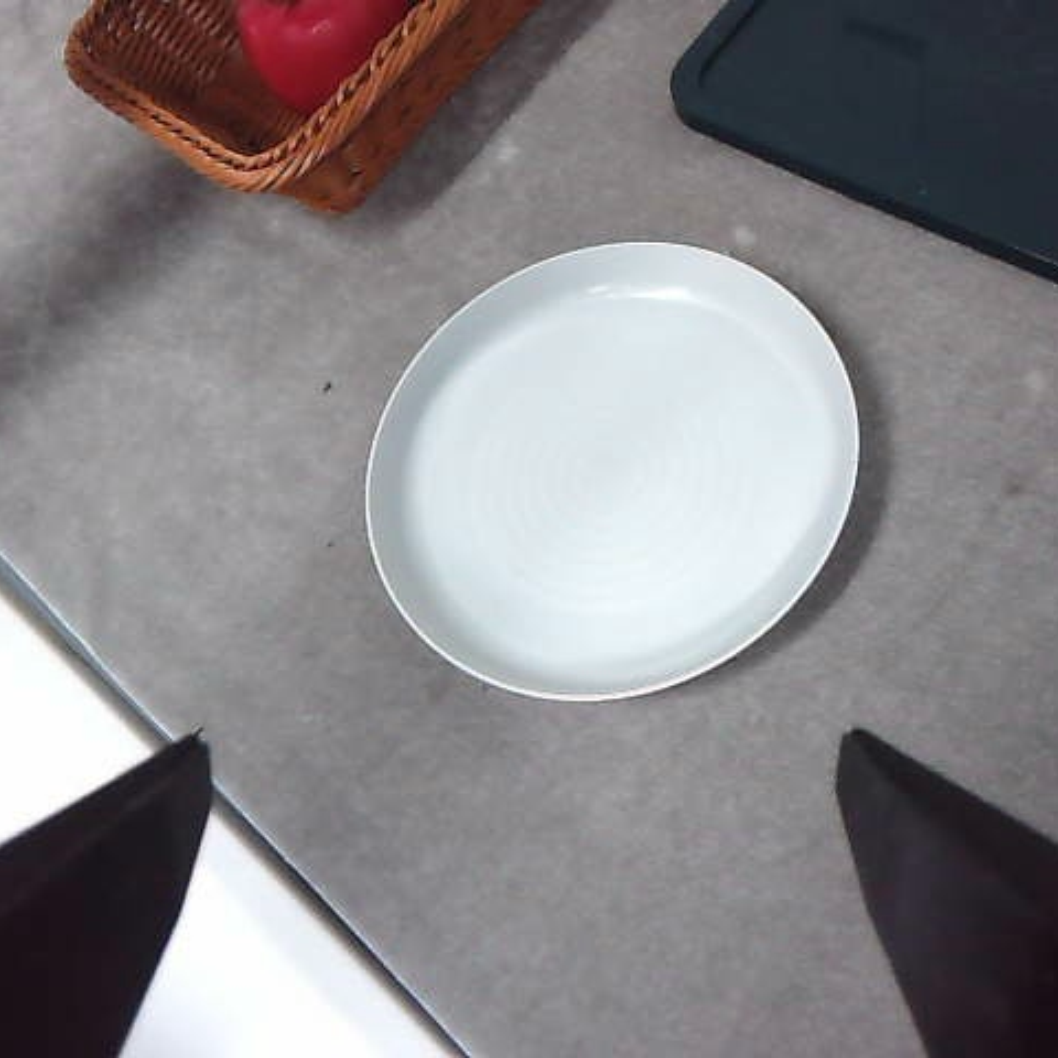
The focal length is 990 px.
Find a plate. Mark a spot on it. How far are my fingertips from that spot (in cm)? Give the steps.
Where the fingertips would meet: at (532, 764), depth ≈ 12.3 cm
Plate: at (397, 397), depth ≈ 40.5 cm
Ahead = object depth - fingertip depth = 40.5 - 12.3 = 28.2 cm
Right of the fingertips ≈ -5.3 cm
Down from the fingertips ≈ -8.2 cm
Distance = √(ahead² + right² + down²) = √(28.2² + (-5.3)² + (-8.2)²) = 29.8 cm
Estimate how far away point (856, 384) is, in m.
0.365
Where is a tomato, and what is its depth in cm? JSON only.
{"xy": [314, 40], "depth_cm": 44.5}
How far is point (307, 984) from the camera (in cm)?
34.6
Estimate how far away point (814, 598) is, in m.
0.340
